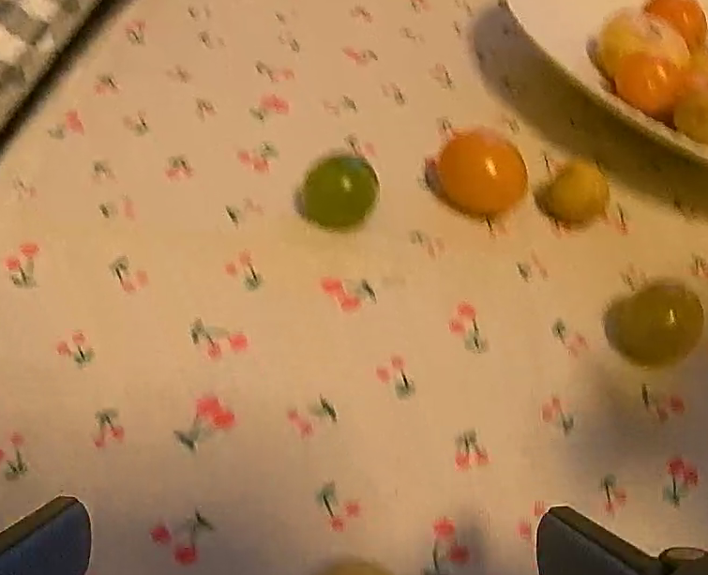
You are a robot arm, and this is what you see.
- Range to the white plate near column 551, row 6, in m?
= 0.345
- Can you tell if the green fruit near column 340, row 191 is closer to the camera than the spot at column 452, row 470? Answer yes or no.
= no
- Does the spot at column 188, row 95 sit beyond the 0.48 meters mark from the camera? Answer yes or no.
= no
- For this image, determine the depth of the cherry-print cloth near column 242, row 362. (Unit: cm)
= 21.0
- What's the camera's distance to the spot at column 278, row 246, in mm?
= 243
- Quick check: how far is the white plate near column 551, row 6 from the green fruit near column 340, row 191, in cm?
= 19.3
